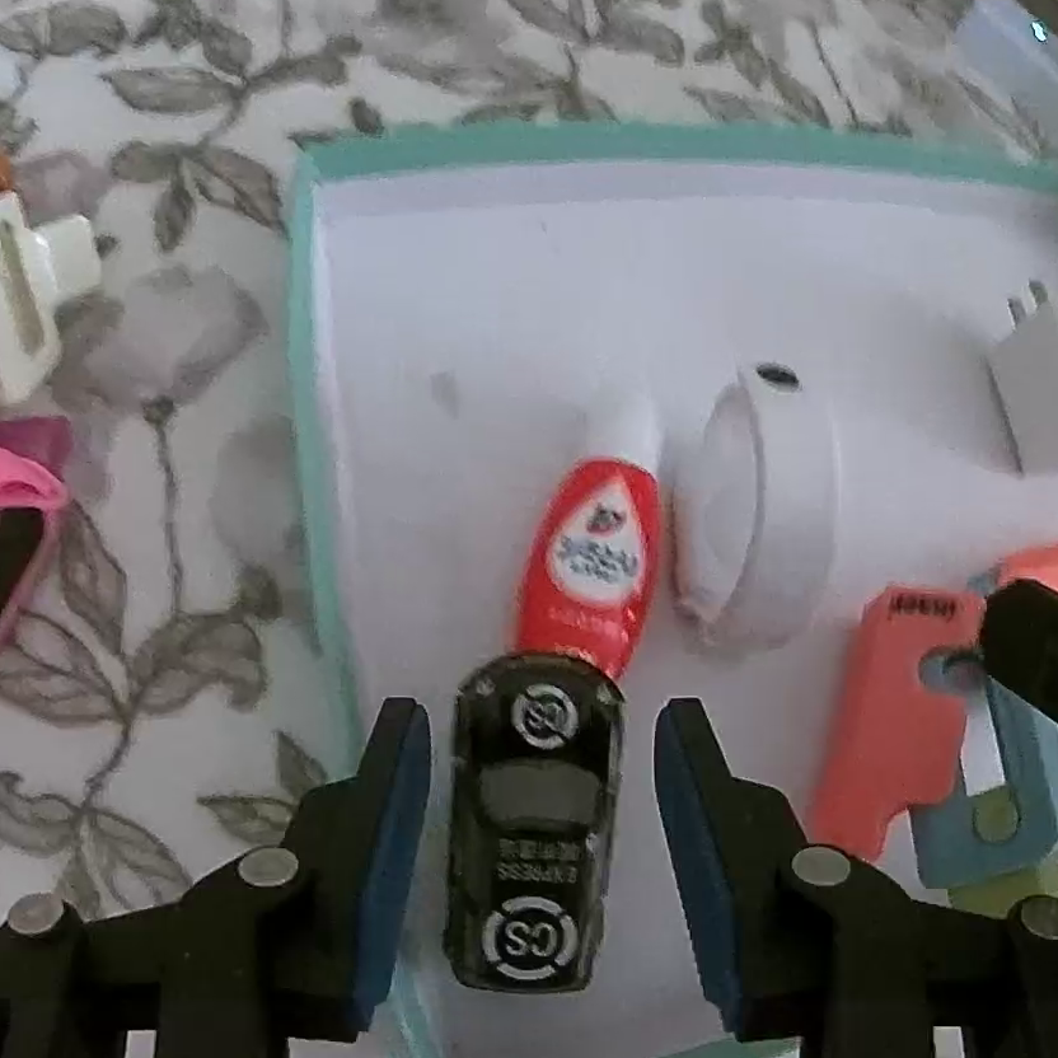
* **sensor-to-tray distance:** 20.9 centimeters.
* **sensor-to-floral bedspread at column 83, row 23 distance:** 22.0 centimeters.
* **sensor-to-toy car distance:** 14.4 centimeters.
